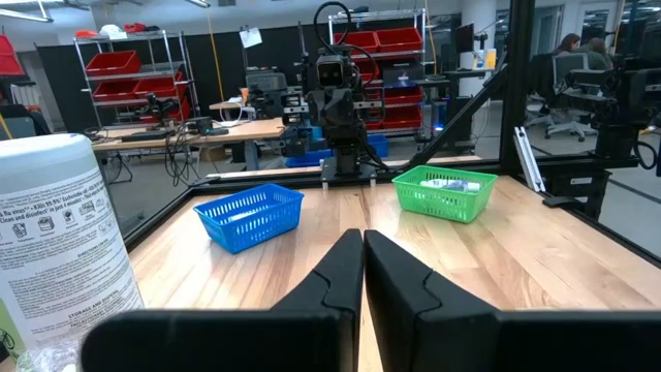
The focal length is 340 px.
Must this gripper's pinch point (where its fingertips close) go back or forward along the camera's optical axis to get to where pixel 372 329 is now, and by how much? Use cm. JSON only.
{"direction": "forward", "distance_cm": 22.8}

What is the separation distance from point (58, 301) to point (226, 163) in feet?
12.708

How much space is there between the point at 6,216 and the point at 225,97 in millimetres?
4217

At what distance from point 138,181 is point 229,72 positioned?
1.730 m

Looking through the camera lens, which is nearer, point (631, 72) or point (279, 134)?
point (631, 72)

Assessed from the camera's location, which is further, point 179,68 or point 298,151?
point 179,68

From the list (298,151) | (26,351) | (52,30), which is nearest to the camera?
(26,351)

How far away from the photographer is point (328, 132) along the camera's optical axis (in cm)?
72.9

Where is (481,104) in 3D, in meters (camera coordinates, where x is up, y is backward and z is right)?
(0.178, -0.703, 0.313)

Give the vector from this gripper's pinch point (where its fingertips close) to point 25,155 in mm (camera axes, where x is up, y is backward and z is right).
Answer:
(44, -138, -241)

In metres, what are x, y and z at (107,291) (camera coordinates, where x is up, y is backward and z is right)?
(-0.095, -0.307, -0.209)

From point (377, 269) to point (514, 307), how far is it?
1.106 feet

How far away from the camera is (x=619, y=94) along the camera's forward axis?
708 mm

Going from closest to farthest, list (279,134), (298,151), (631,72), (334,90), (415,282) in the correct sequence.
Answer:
(415,282) → (334,90) → (631,72) → (279,134) → (298,151)

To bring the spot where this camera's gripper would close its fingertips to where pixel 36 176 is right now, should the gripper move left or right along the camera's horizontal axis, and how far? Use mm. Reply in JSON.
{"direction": "left", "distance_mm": 237}

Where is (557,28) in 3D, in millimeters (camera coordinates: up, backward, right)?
(1920, -3952, 2675)

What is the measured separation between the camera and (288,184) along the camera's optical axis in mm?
775

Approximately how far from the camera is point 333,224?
576 millimetres

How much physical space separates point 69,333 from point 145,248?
0.893 feet

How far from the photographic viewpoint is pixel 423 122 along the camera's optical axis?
14.539 ft

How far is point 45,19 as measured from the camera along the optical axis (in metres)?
3.603

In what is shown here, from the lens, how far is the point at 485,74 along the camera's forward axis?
3725 millimetres

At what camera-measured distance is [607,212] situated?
234.4cm

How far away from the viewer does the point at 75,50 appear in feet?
12.148

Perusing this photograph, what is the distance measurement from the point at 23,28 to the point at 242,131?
3475 mm

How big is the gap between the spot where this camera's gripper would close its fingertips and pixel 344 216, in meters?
0.497

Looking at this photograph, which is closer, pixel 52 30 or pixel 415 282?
pixel 415 282
